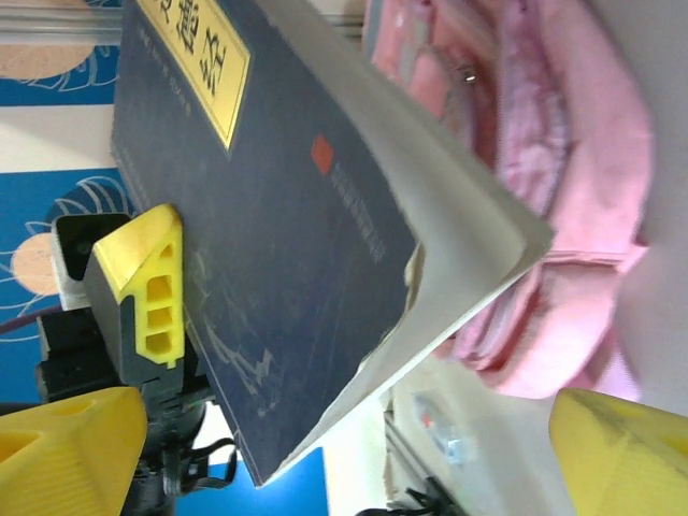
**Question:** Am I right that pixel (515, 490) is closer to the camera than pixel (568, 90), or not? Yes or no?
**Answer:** No.

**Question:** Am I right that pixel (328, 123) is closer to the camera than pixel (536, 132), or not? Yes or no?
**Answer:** Yes.

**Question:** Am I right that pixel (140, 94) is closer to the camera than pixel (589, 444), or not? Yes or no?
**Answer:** No.

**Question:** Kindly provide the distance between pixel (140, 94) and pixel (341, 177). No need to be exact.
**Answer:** 13 cm.

